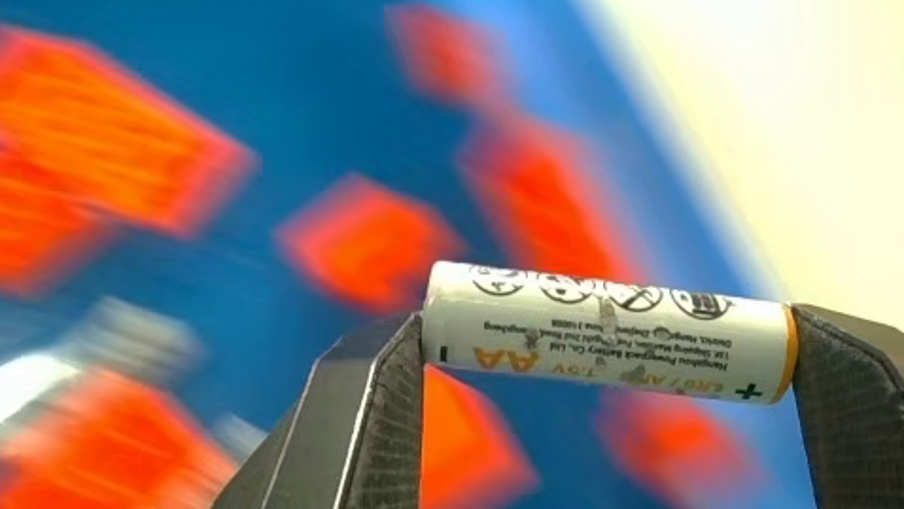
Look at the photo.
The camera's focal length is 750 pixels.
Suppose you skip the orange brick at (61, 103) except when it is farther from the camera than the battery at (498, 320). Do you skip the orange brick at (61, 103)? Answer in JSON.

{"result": "no"}

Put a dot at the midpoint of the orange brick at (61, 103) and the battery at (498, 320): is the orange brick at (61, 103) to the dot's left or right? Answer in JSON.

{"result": "left"}

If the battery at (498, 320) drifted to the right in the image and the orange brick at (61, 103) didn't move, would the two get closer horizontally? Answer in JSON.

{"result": "no"}

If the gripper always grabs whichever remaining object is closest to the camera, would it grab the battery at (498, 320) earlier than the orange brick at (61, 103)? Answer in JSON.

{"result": "yes"}

